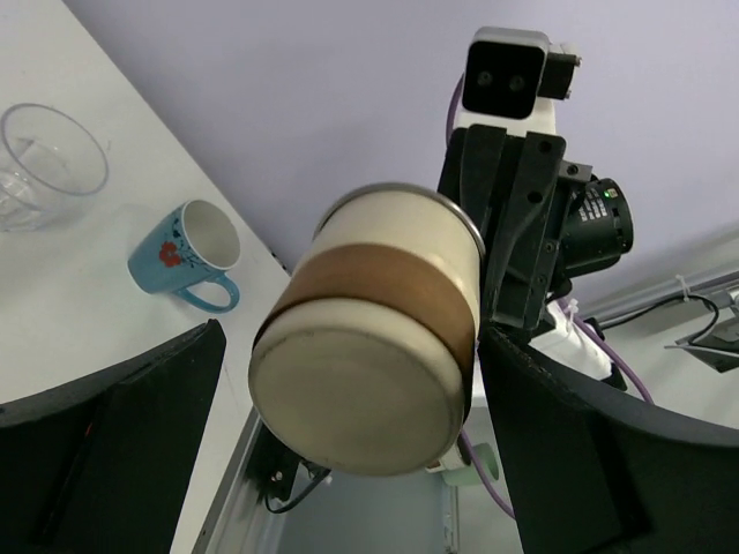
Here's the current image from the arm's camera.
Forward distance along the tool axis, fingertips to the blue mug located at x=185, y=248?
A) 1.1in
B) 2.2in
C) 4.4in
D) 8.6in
D) 8.6in
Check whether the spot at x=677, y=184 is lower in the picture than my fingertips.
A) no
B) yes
A) no
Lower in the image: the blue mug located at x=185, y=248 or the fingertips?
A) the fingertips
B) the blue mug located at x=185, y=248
A) the fingertips
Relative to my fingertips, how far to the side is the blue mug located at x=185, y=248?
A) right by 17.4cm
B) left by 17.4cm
B) left by 17.4cm
